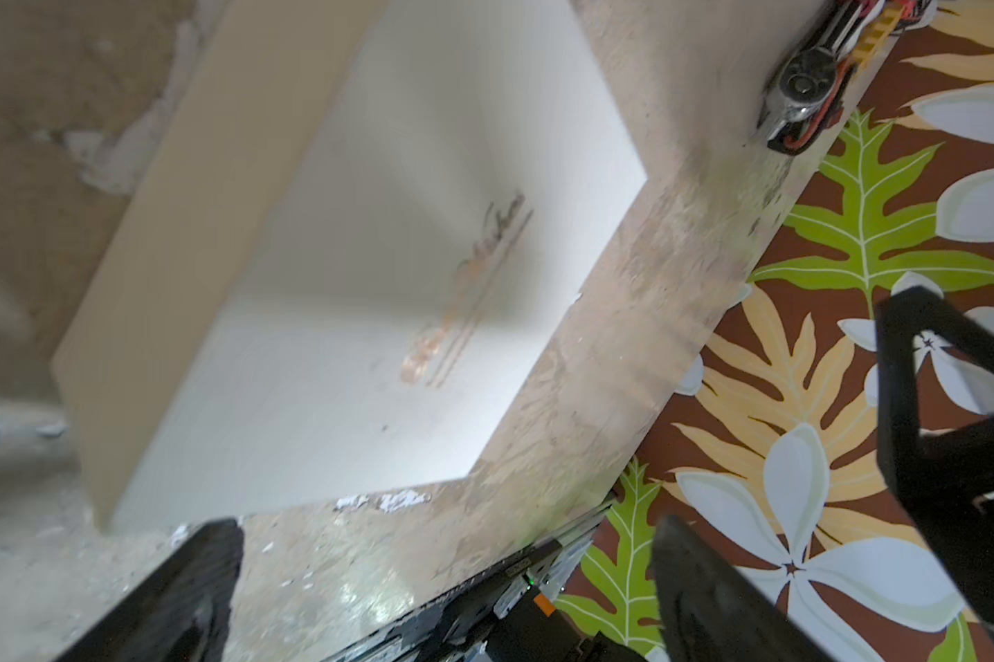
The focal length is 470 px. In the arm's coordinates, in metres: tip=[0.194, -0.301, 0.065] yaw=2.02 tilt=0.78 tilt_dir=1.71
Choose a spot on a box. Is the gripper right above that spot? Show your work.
Box: at (368, 234)
Spot straight below the gripper: (399, 481)
Offset right in the image ~ 0.000 m
Offset up in the image ~ 0.063 m
Image right, in the arm's axes = (cos(yaw), sin(yaw)) = (cos(2.02), sin(2.02)) = (-0.434, 0.901)
Image up, in the arm's axes = (-sin(yaw), cos(yaw)) = (-0.901, -0.434)
Move = offset right * image right + offset up * image up = 0.000 * (-0.434, 0.901) + 0.063 * (-0.901, -0.434) = (-0.057, -0.027) m
Goal = tip + move = (0.194, -0.301) + (-0.057, -0.027) = (0.137, -0.328) m
Distance to move = sqrt((-0.057)**2 + (-0.027)**2) = 0.063 m
Lined up (within 0.02 m)? 0.063 >= 0.02, so no
